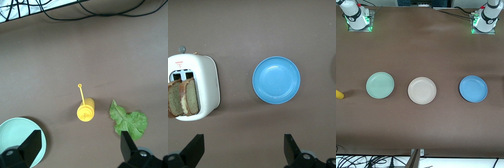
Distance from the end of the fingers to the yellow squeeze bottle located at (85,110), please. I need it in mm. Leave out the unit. 194
